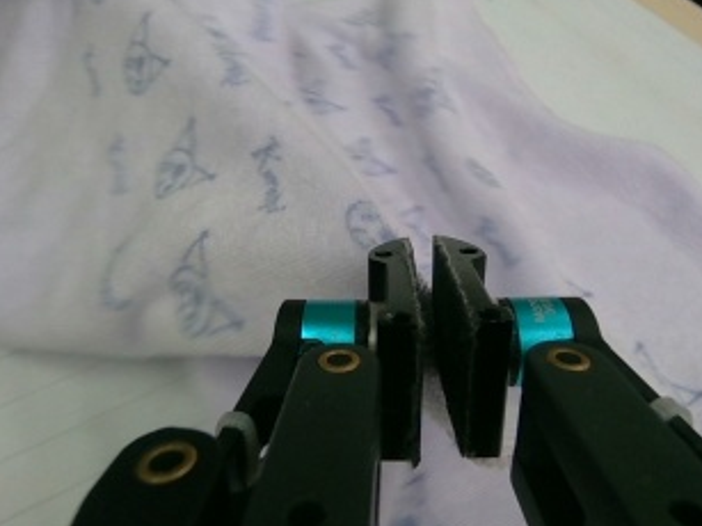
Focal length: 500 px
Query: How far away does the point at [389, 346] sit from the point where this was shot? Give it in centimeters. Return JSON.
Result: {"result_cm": 8.0}
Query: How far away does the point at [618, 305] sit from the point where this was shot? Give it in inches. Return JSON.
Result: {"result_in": 7.9}
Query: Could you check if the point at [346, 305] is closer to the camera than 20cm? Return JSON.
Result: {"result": true}
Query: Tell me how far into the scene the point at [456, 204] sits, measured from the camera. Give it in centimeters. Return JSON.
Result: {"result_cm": 22.6}
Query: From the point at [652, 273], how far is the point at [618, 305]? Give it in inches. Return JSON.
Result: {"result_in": 1.0}
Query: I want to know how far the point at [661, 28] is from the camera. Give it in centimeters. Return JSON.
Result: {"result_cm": 31.5}
